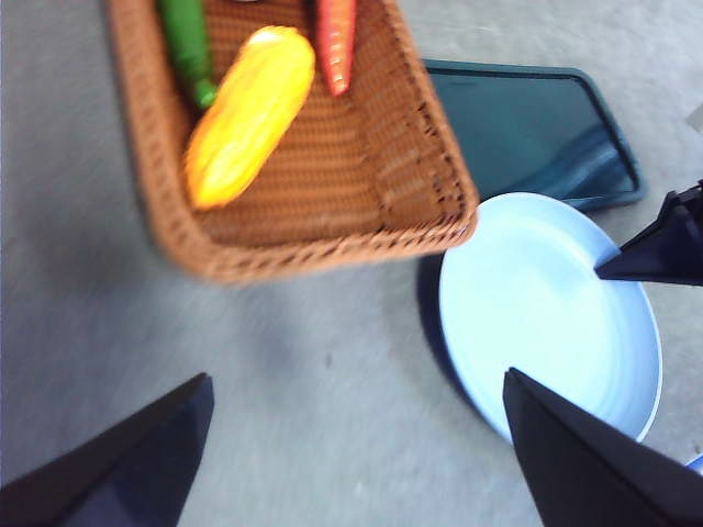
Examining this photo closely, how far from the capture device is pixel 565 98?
1.736 ft

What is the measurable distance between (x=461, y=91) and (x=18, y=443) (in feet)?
1.377

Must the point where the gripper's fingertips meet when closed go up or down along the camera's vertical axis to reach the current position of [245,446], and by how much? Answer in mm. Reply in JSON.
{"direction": "down", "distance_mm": 70}

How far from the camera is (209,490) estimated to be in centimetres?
25.7

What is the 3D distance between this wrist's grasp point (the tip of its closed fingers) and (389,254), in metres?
0.165

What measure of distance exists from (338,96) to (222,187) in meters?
0.152

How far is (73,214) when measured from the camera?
0.284m

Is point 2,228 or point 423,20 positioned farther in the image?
point 423,20

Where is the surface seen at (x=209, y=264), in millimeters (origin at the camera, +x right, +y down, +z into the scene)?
(-71, 0, 236)

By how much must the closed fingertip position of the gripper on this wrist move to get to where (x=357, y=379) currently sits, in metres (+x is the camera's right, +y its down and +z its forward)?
(-0.002, 0.043, 0.191)

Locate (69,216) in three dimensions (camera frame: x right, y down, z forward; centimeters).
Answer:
(-16.4, -2.7, 28.3)

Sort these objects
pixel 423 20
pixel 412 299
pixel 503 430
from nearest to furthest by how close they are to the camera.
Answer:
pixel 503 430, pixel 412 299, pixel 423 20

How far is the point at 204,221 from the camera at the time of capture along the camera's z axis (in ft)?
0.989

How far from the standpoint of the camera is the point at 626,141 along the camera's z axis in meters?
0.539

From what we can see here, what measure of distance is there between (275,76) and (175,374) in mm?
183

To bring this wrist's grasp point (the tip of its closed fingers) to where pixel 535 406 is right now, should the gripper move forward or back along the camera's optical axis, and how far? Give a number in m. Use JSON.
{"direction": "back", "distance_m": 0.022}

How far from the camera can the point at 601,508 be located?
0.081 m

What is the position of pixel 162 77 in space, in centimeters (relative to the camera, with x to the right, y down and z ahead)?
(-11.5, -10.9, 29.3)

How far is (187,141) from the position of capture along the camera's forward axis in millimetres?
310

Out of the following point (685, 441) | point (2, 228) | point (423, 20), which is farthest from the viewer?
point (423, 20)

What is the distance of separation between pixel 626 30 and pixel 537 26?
17.9cm

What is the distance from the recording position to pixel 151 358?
27.1cm

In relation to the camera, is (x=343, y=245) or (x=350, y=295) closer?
(x=343, y=245)

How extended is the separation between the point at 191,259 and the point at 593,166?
1.382 feet

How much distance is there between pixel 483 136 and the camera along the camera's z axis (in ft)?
1.476

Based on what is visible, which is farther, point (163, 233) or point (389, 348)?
point (389, 348)

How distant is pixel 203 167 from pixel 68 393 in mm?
133
